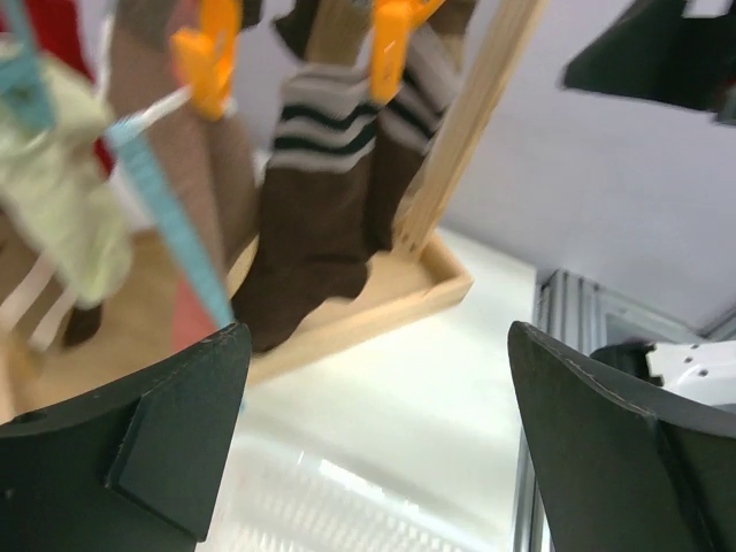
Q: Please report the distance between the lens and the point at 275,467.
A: 38.5 centimeters
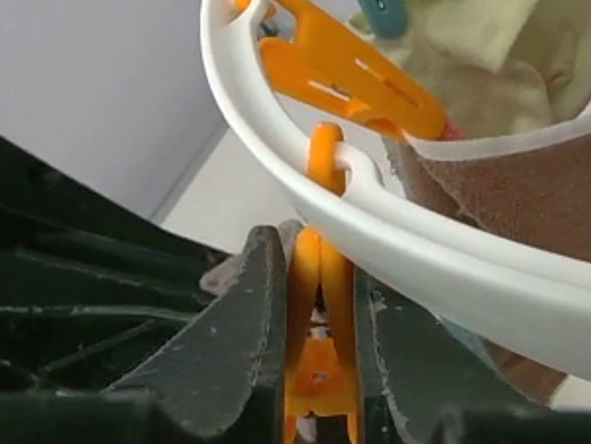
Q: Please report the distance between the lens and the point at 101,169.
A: 96.4 centimeters
